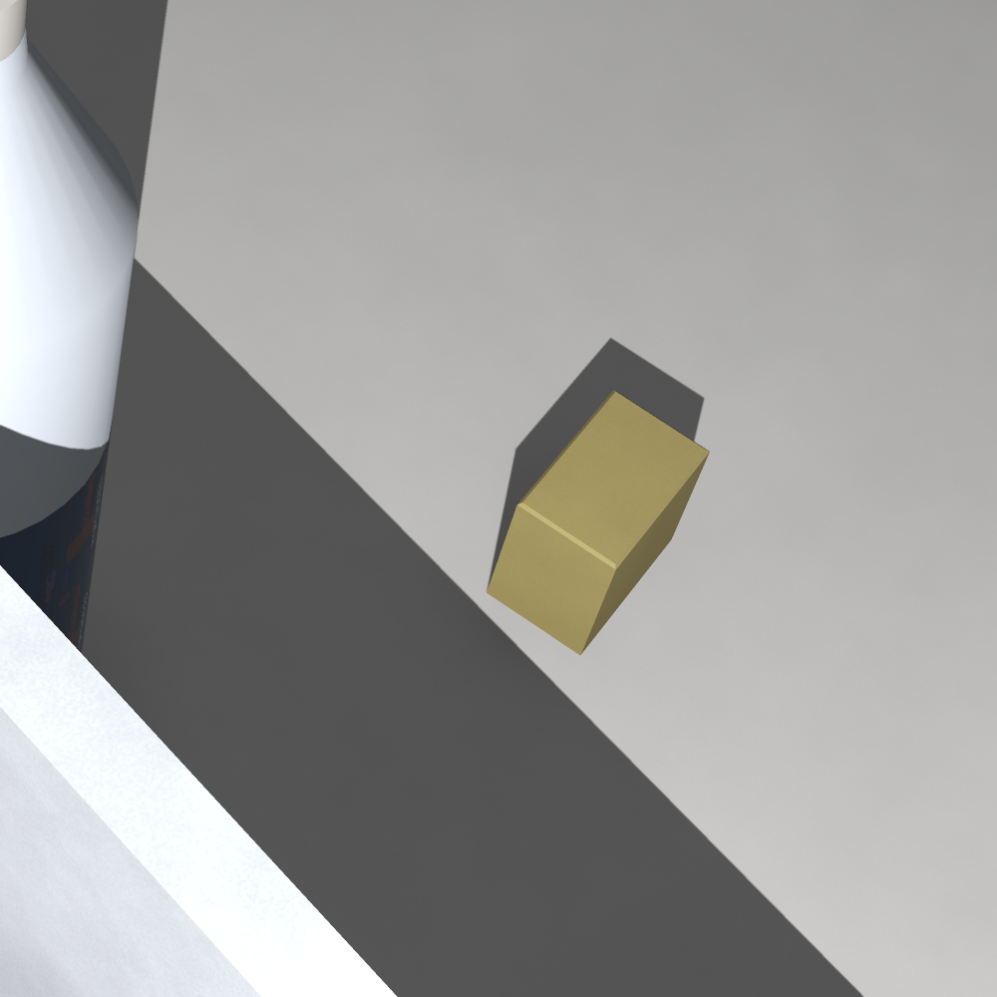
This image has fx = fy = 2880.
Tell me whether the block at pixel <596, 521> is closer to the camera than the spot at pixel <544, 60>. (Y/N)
Y.
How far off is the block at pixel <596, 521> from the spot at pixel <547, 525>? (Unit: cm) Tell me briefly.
approx 1.5 cm
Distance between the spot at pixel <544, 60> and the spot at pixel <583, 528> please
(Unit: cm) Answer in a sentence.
They're about 24.3 cm apart.
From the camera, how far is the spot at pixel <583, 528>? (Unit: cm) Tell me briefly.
About 86.5 cm.
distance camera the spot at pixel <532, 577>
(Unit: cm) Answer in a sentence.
That's 88.7 cm.
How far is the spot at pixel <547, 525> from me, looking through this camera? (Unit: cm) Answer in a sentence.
It's 86.4 cm away.
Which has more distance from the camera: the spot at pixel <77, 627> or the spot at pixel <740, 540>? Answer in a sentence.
The spot at pixel <740, 540> is the more distant one.
